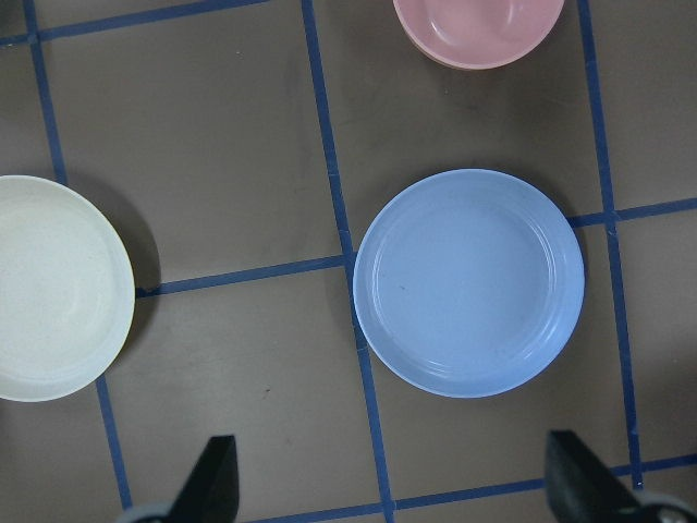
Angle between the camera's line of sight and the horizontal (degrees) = 85
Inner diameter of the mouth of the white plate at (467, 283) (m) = 0.19
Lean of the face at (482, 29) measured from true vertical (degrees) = 81
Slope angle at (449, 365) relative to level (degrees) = 12
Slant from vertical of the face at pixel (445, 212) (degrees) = 78
